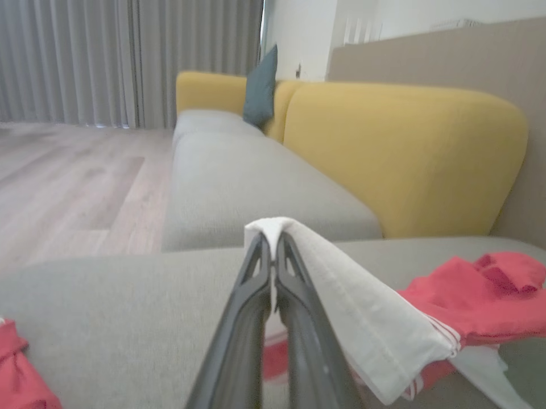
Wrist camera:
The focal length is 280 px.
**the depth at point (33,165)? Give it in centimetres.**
183.0 cm, roughly.

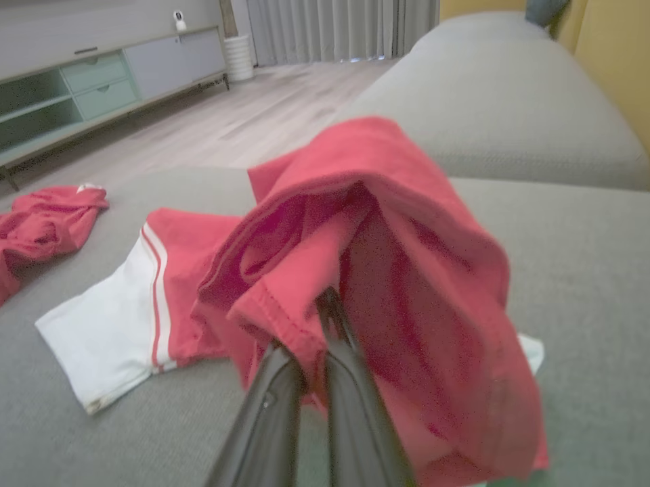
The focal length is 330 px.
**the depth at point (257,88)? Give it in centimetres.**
297.4 cm, roughly.

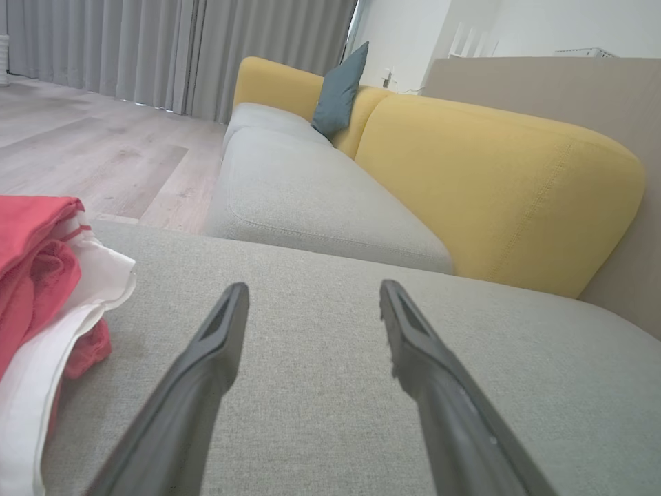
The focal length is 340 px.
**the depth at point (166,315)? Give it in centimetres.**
29.5 cm, roughly.

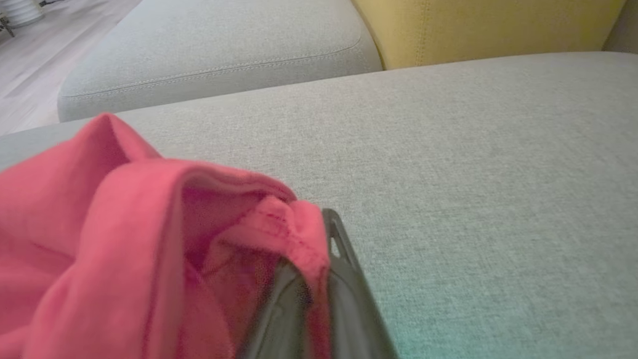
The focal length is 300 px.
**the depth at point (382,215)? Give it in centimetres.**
17.3 cm, roughly.

